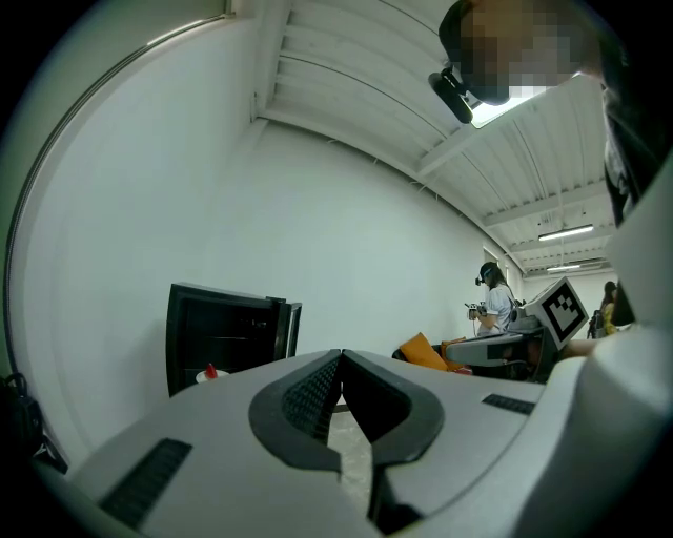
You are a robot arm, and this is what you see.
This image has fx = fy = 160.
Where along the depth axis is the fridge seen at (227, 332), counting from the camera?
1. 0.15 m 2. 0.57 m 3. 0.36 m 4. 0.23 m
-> 2
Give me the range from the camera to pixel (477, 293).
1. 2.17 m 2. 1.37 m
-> 1
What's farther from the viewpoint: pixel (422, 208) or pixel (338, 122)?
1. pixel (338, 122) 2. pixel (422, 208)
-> 2
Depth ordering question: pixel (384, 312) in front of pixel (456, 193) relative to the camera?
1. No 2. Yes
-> 2
